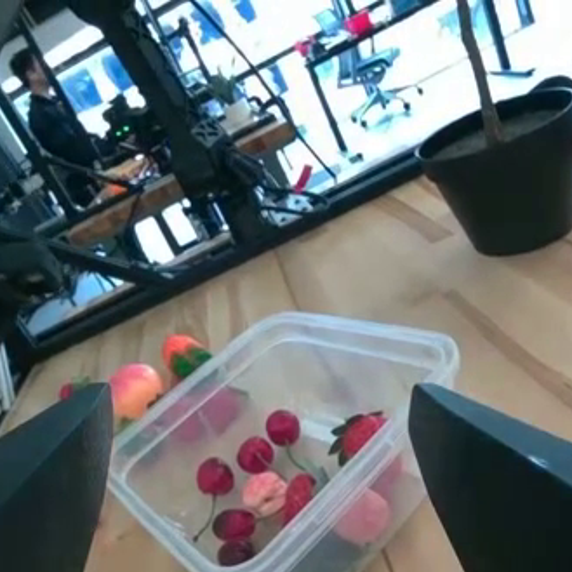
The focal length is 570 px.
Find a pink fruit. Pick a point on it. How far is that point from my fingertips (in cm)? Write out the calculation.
Where the fingertips would meet: at (280, 410), depth ≈ 10.9 cm
Pink fruit: at (362, 524), depth ≈ 26.4 cm
Ahead = object depth − fingertip depth = 26.4 − 10.9 = 15.5 cm
Right of the fingertips ≈ 5.4 cm
Down from the fingertips ≈ 8.0 cm
Total distance = √(ahead² + right² + down²) = √(15.5² + 5.4² + 8.0²) = 18.3 cm
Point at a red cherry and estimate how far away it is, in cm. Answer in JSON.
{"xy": [254, 452], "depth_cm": 36.5}
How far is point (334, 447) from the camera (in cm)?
33.3
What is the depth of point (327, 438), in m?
0.372
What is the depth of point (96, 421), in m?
0.091
